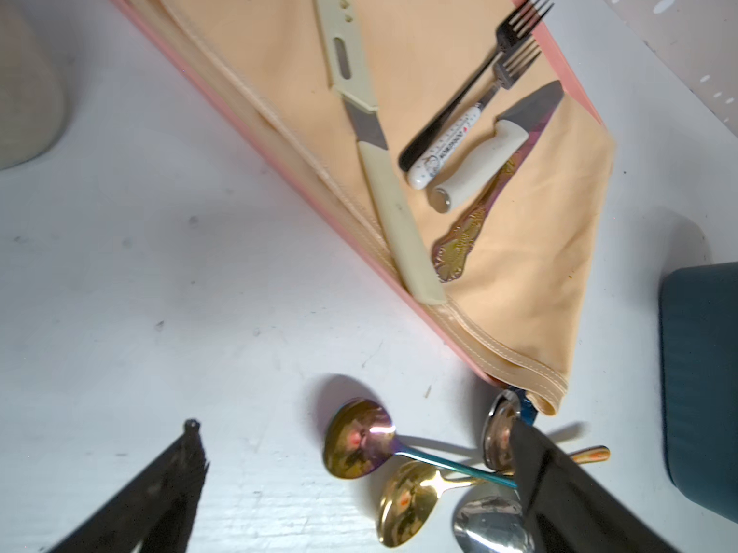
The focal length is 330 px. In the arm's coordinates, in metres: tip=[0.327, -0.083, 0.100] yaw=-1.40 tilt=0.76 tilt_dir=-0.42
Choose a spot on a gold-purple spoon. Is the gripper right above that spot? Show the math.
Gold-purple spoon: at (359, 445)
Spot straight below the gripper: (281, 380)
Gap right in the image ≈ 0.036 m
Gap up in the image ≈ -0.029 m
Image right, in the arm's axes = (cos(yaw), sin(yaw)) = (cos(-1.40), sin(-1.40)) = (0.170, -0.985)
Image up, in the arm's axes = (-sin(yaw), cos(yaw)) = (0.985, 0.170)
Move = gap right × image right + gap up × image up = 0.036 × (0.170, -0.985) + (-0.029) × (0.985, 0.170) = (-0.022, -0.040) m
New position = tip + move = (0.327, -0.083) + (-0.022, -0.040) = (0.305, -0.123) m
Distance to move = √((-0.022)² + (-0.040)²) = 0.046 m
Lined up (within 0.02 m)? 0.046 ≥ 0.02, so no
